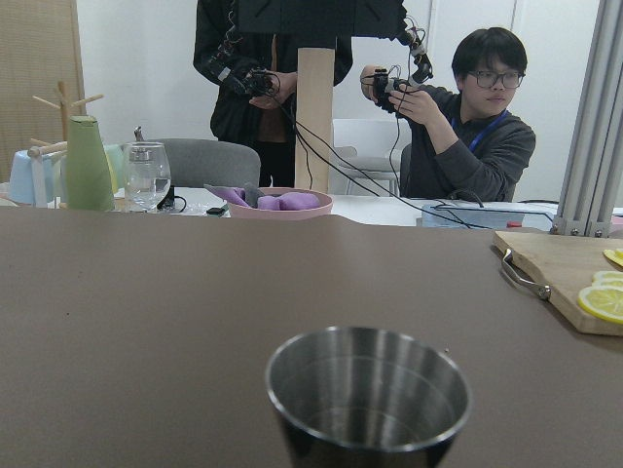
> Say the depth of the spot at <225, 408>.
Approx. 26.8 centimeters
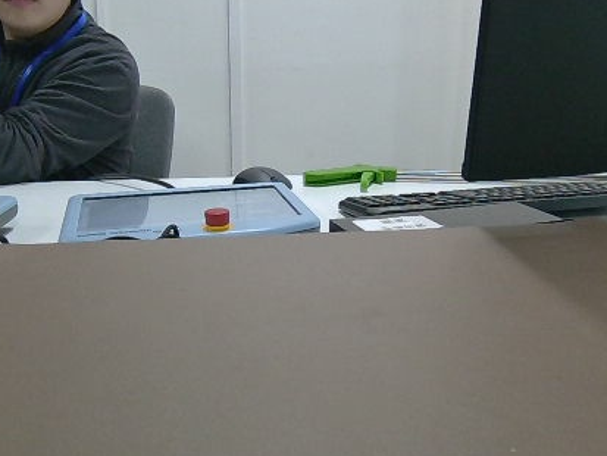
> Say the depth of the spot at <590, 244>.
Approx. 49.5 centimeters
